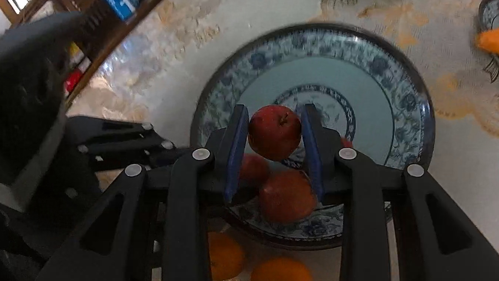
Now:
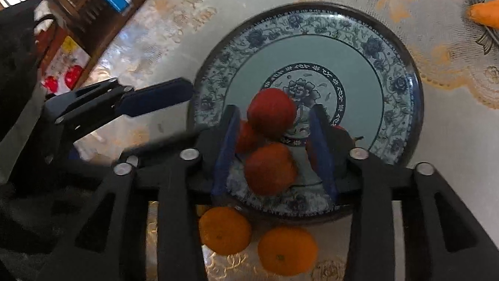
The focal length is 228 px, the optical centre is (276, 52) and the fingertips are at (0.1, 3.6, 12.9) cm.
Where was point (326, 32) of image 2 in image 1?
[331, 52]
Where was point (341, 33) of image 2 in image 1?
[346, 53]
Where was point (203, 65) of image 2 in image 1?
[206, 88]
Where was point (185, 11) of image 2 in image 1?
[189, 27]
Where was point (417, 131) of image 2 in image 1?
[429, 147]
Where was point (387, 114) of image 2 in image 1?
[398, 132]
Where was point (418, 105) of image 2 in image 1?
[429, 121]
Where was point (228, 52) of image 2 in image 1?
[231, 74]
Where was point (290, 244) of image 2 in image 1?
[285, 274]
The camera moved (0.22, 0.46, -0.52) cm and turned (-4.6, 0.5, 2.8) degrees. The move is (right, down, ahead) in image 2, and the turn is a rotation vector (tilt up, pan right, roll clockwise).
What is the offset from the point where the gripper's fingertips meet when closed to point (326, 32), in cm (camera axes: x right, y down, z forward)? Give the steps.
Same point in image 1: (331, 52)
Lens distortion: small
With the camera's turn undone = (331, 52) rotated by (4.6, -0.5, -2.8) degrees = (329, 31)
Disparity in x = 329 - 326 = 3 px, too small to triangulate
Depth by eye ≈ 19.3 cm
Right of the camera = (x - centre x) × depth / focal length = (326 - 276) × 19.3 / 228 = 4.2 cm
Down from the camera = (y - centre y) × depth / focal length = (32 - 52) × 19.3 / 228 = -1.7 cm
Offset = (right, down, depth) - fingertips = (4.2, -1.7, 19.3) - (0.1, 3.6, 12.9) = (4.1, -5.3, 6.4) cm
Between the fingers? no
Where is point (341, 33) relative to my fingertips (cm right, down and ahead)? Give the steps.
Same point in image 1: (346, 53)
Lens distortion: small
With the camera's turn undone = (346, 53) rotated by (4.6, -0.5, -2.8) degrees = (344, 31)
Disparity in x = 344 - 341 = 3 px, too small to triangulate
Depth by eye ≈ 18.7 cm
Right of the camera ≈ 5.5 cm
Down from the camera ≈ -1.5 cm
Offset = (right, down, depth) - fingertips = (5.5, -1.5, 18.7) - (0.1, 3.6, 12.9) = (5.4, -5.1, 5.8) cm
Between the fingers? no
